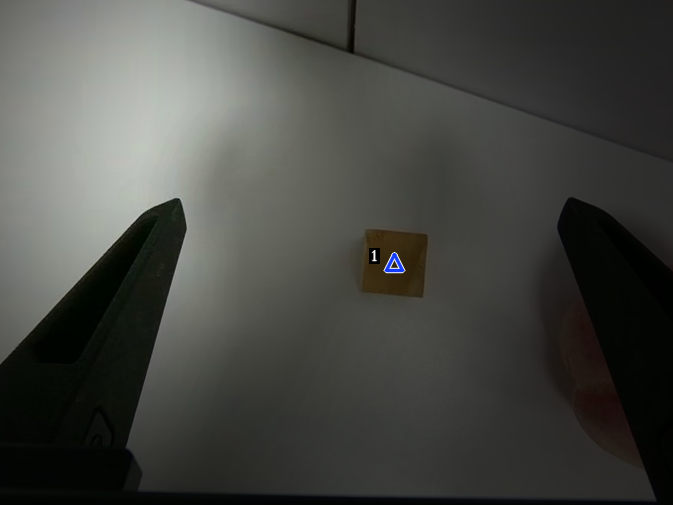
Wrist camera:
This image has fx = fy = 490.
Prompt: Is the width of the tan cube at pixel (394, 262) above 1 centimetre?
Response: Yes.

